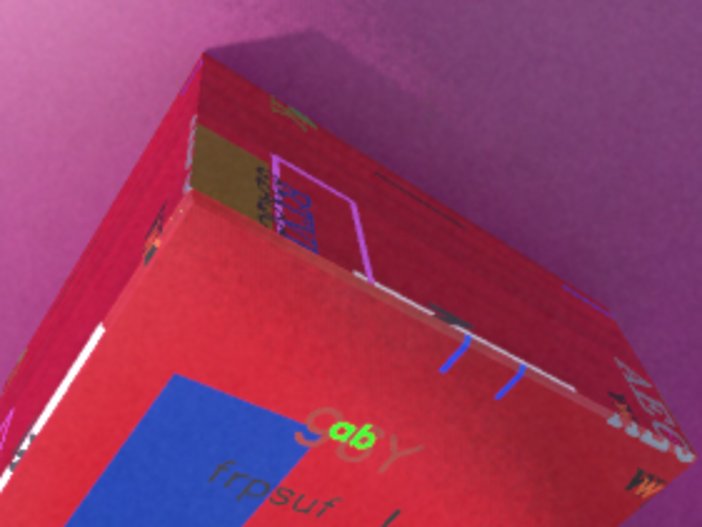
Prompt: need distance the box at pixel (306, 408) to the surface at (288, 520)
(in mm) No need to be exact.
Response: 18

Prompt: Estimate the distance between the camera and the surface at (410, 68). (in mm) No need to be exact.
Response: 102

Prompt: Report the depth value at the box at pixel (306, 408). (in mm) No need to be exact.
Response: 83

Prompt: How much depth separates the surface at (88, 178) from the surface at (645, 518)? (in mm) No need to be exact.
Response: 53

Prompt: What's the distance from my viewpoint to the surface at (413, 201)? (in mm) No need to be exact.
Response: 104

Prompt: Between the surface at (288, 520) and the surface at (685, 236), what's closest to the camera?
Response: surface at (288, 520)

